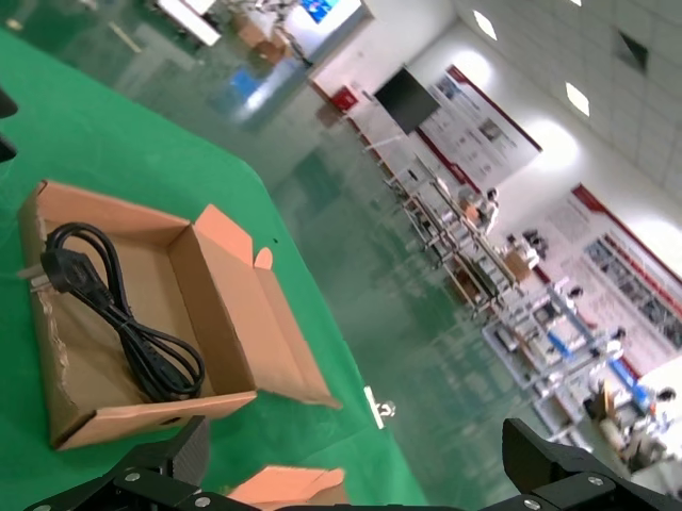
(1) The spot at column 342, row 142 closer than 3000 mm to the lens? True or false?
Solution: false
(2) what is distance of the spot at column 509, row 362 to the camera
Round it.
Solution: Around 437 cm.
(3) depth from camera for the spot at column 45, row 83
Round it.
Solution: Close to 57 cm.
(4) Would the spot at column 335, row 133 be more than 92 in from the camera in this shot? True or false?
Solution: true
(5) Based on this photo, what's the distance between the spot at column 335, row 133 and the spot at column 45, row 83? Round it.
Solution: approx 530 cm
